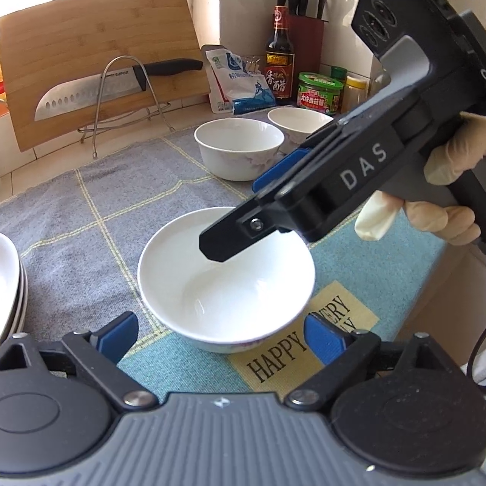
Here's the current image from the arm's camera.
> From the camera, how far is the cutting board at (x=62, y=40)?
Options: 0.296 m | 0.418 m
0.296 m
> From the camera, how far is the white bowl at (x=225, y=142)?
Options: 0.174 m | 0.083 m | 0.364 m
0.364 m
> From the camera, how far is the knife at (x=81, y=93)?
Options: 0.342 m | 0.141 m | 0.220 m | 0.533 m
0.342 m
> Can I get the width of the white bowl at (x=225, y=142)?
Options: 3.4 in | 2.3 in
3.4 in
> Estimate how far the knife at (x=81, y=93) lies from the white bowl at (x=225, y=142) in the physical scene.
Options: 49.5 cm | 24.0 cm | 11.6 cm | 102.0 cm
24.0 cm
